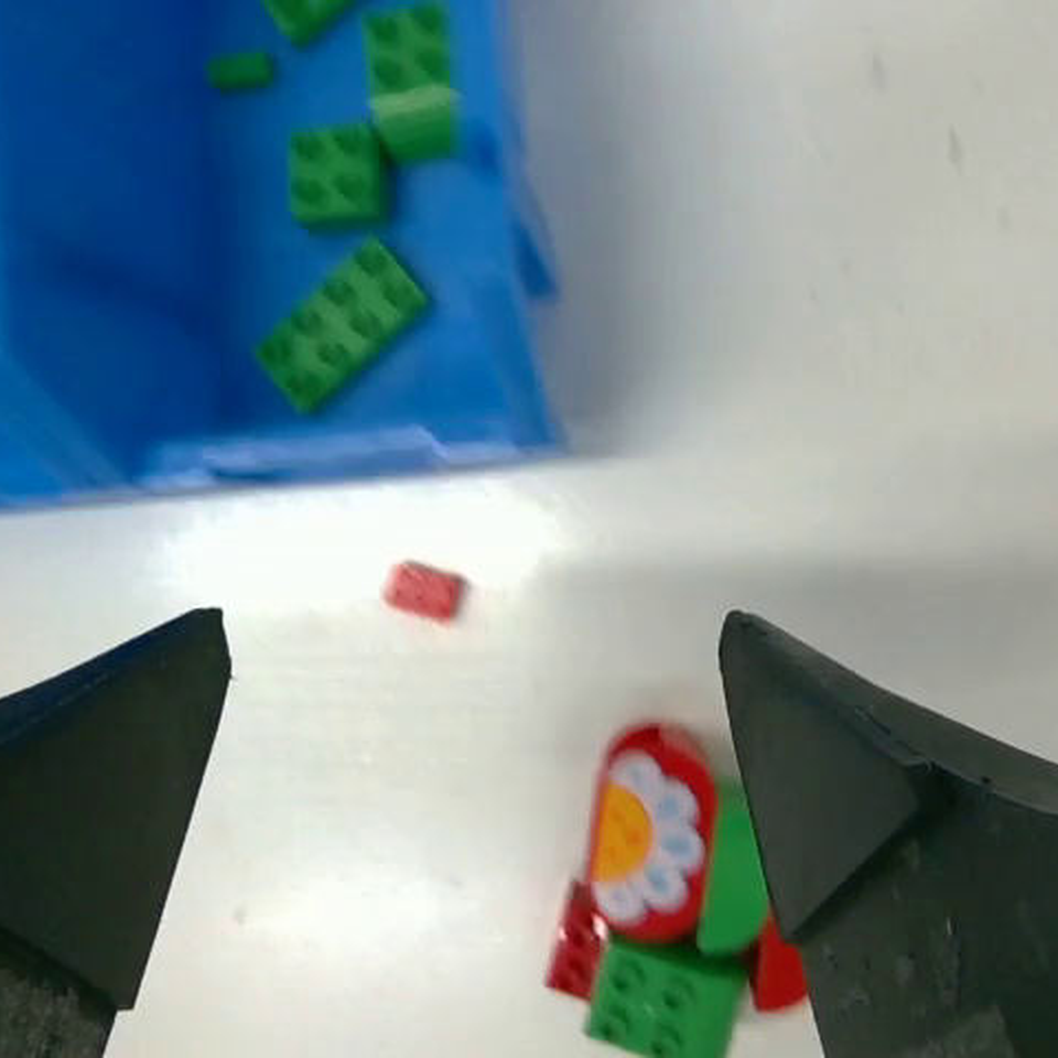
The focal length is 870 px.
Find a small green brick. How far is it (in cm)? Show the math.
Pixel: (664, 1001)
Endpoints: (596, 979), (733, 1021)
Span in pixels = sqrt((733 - 596)^2 + (1021 - 979)^2) = 143 px
Real span: about 4.5 cm
Depth = focal length * real span / span in pixels = 870 * 4.5 / 143 = 27.4 cm
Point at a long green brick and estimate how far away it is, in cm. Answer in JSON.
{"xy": [737, 893], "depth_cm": 26.7}
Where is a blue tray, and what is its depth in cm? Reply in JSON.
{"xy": [40, 241], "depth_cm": 24.5}
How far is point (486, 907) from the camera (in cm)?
31.4
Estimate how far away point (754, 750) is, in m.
0.129
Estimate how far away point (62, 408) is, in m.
0.249
